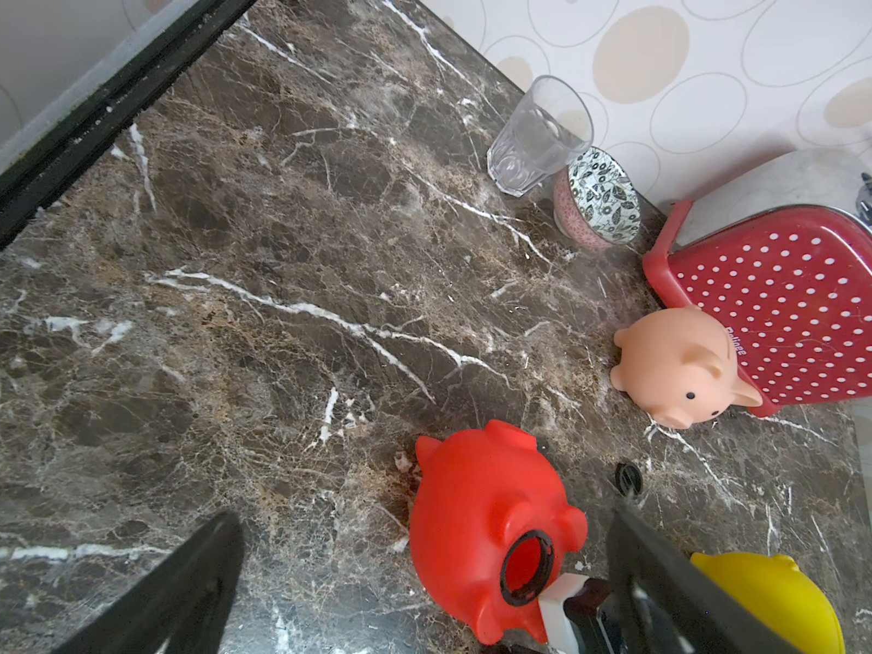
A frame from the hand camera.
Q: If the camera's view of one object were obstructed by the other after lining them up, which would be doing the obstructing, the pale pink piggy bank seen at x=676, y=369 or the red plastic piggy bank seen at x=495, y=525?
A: The red plastic piggy bank.
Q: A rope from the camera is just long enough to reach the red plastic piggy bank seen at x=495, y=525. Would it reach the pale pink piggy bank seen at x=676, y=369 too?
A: No.
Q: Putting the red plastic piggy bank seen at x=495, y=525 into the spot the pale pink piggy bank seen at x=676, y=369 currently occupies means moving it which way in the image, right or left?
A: Right.
